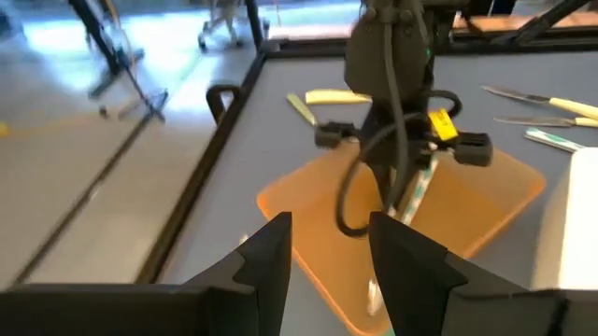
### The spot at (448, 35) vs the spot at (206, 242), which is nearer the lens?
The spot at (206, 242)

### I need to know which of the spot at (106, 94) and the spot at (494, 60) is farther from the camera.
The spot at (106, 94)

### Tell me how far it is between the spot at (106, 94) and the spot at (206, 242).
272.5 cm

